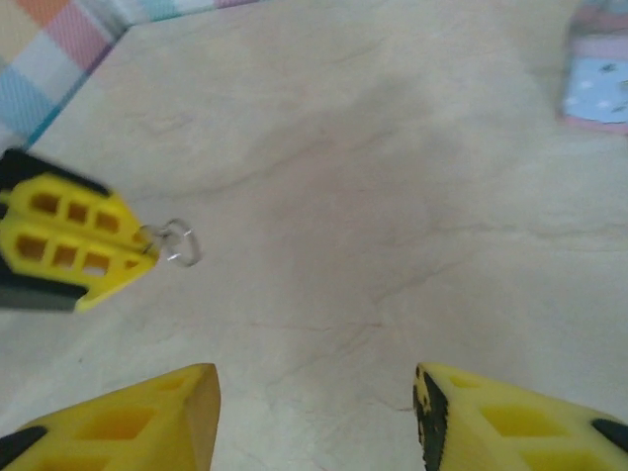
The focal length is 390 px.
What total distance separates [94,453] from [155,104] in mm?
547

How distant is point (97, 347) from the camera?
0.339m

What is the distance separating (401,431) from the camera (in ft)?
0.727

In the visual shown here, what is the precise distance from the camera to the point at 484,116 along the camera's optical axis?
314mm

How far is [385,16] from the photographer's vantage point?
43.6 cm

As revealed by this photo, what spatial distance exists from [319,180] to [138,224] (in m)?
0.194

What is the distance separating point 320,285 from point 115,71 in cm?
57.4

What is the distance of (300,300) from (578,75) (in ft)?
0.778

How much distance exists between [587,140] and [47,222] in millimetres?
324

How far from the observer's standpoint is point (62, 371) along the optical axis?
1.112 feet

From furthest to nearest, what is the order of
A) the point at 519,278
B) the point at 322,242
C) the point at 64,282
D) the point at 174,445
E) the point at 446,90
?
the point at 446,90 → the point at 322,242 → the point at 519,278 → the point at 64,282 → the point at 174,445

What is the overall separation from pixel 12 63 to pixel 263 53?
460 mm

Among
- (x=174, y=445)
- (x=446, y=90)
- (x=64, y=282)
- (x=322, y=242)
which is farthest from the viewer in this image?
(x=446, y=90)

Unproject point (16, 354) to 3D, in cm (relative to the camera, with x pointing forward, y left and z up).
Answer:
(37.3, 29.2, -11.7)

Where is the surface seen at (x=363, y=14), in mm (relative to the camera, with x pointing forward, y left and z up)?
(454, -58, 259)

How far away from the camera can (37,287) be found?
0.447 ft

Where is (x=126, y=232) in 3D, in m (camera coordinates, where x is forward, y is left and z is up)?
(0.168, 0.082, 0.002)

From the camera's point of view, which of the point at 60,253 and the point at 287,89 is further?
the point at 287,89

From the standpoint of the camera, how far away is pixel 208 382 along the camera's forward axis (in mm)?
85

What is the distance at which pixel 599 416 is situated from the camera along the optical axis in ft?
0.217

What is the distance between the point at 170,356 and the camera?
306mm

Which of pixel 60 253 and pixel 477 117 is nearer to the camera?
pixel 60 253

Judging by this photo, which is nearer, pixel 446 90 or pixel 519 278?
pixel 519 278
